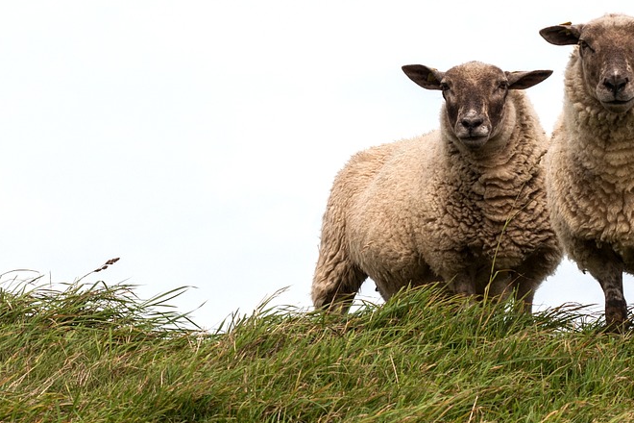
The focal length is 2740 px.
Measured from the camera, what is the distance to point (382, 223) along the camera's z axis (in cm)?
2075

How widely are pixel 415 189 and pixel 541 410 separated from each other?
224 inches

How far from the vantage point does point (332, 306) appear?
17.2 metres

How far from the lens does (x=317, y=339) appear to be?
1547cm

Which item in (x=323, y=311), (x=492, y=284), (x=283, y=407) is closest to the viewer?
(x=283, y=407)

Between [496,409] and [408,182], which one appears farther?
[408,182]

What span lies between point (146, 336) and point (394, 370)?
2026 millimetres

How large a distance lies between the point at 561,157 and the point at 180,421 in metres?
5.37

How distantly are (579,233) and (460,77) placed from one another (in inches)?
82.2

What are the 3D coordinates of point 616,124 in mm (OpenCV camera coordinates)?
(1939, -564, 17807)

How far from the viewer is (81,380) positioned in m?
14.6

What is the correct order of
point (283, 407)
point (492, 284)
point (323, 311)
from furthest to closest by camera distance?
point (492, 284)
point (323, 311)
point (283, 407)

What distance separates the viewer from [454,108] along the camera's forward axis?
19.3m

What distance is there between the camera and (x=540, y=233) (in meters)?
19.6

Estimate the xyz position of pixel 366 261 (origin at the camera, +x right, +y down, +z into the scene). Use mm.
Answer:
(384, 384, 21303)

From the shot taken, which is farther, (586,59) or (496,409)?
(586,59)

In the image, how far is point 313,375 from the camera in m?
14.6

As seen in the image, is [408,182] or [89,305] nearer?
[89,305]

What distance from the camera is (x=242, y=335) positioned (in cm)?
1553

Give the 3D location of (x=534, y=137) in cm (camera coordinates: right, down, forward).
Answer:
(159, -54, 2012)

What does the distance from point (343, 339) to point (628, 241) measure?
9.45 ft

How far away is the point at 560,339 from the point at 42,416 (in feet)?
12.4

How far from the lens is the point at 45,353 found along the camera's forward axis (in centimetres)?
1515
